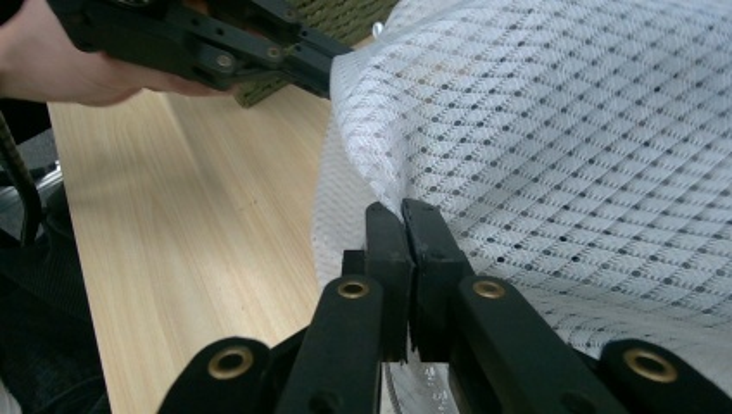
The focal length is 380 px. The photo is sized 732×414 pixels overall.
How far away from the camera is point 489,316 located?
63 millimetres

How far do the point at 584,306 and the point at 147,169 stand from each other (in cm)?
33.0

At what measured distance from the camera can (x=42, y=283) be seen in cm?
30.4

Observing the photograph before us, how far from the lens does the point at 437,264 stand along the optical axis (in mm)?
76

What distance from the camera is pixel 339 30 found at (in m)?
0.323

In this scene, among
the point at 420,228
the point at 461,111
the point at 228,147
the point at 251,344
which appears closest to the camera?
the point at 251,344

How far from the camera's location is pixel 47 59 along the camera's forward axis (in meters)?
0.180

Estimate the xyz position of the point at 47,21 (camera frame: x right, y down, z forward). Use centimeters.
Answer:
(-14.3, -8.3, 16.8)

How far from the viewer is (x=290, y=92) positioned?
1.088ft

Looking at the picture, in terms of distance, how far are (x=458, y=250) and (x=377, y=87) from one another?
7.1cm

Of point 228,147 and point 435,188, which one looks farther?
point 228,147

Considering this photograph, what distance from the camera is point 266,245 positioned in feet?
0.855

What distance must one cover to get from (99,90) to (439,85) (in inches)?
6.84

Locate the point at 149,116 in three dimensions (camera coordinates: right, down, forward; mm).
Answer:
(-204, -85, 353)

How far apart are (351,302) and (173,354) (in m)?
0.219

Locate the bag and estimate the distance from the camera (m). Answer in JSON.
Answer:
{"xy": [560, 130], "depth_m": 0.128}

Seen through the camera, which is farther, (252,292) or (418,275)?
(252,292)

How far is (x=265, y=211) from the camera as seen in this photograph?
0.900 ft
